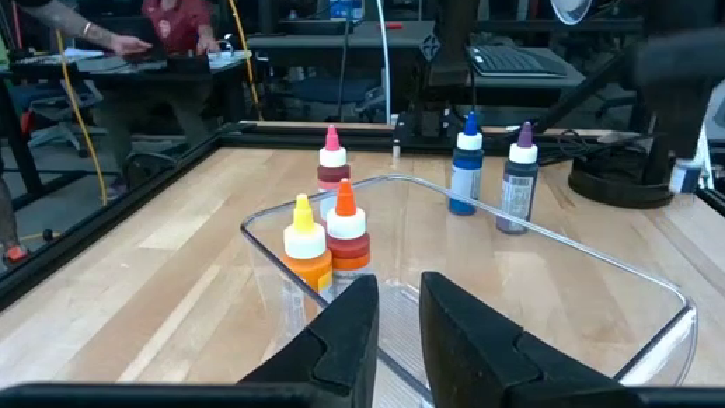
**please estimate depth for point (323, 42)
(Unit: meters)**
1.130 m

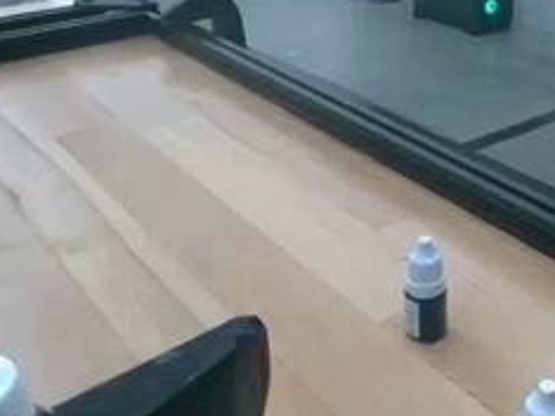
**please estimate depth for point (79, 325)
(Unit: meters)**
0.370 m

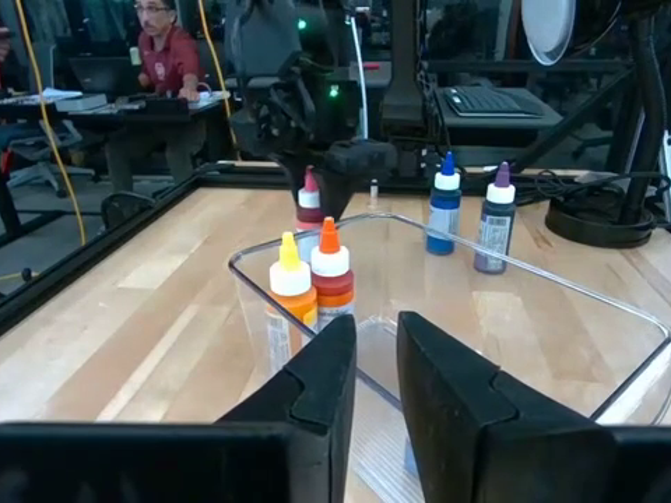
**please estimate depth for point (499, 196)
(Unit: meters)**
0.465 m

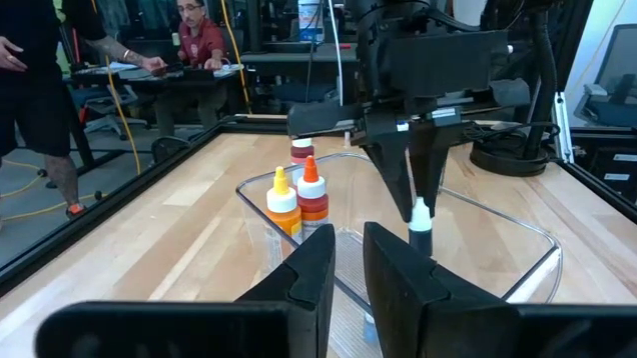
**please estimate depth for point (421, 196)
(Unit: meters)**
0.257 m

